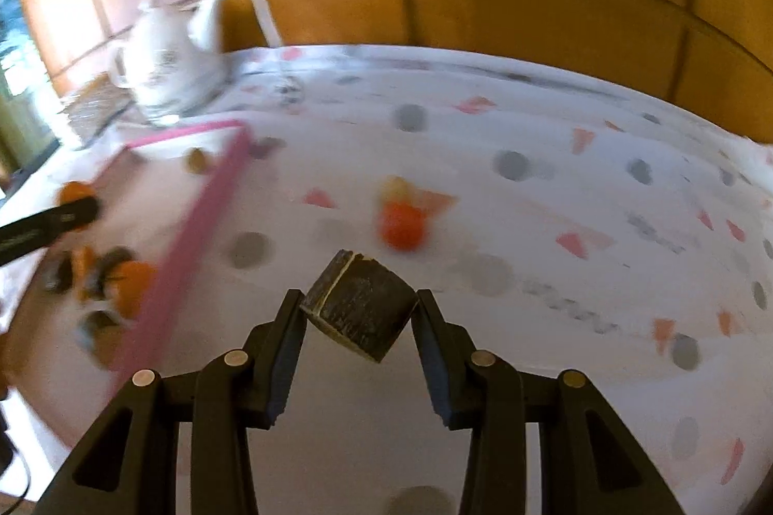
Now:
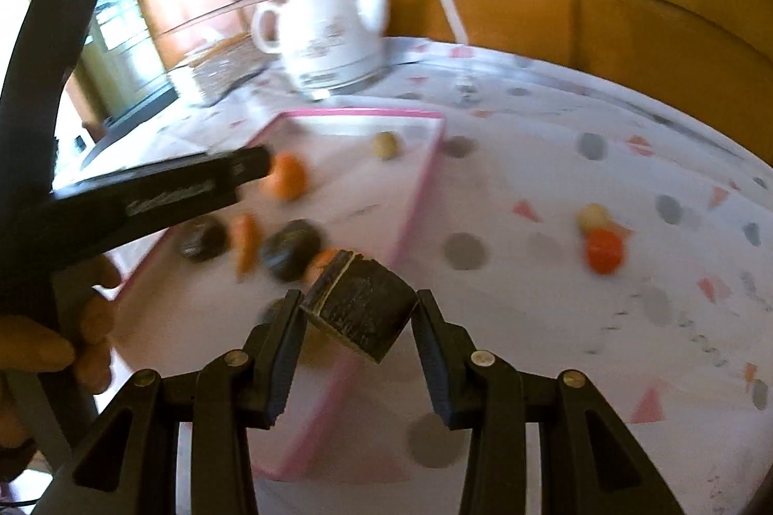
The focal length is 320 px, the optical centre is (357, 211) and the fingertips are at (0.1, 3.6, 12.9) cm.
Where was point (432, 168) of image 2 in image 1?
[231, 175]
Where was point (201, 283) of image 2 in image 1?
[60, 311]
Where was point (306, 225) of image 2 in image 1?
[122, 249]
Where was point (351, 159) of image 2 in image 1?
[171, 180]
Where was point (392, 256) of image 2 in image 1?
[164, 264]
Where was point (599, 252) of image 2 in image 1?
[398, 228]
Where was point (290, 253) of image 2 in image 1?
[99, 273]
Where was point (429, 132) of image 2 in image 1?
[230, 141]
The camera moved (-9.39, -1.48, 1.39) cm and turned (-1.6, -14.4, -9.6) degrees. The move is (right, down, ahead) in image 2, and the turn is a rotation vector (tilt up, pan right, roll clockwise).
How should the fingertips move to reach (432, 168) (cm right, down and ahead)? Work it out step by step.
Same point in image 1: (231, 175)
Lens distortion: too large to triangulate
Depth ≈ 24.8 cm
Right of the camera ≈ 6.0 cm
Down from the camera ≈ -3.5 cm
From the fingertips = (right, down, depth) - fingertips = (6.0, -3.5, 24.8) - (0.1, 3.6, 12.9) = (5.9, -7.1, 11.9) cm
Is that point where the fingertips would close? no
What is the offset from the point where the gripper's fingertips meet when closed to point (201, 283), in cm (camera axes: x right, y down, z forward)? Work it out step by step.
Same point in image 1: (60, 311)
Lens distortion: too large to triangulate
Depth ≈ 22.4 cm
Right of the camera ≈ -12.1 cm
Down from the camera ≈ 5.6 cm
From the fingertips = (right, down, depth) - fingertips = (-12.1, 5.6, 22.4) - (0.1, 3.6, 12.9) = (-12.2, 2.0, 9.5) cm
Is that point where the fingertips would close? no
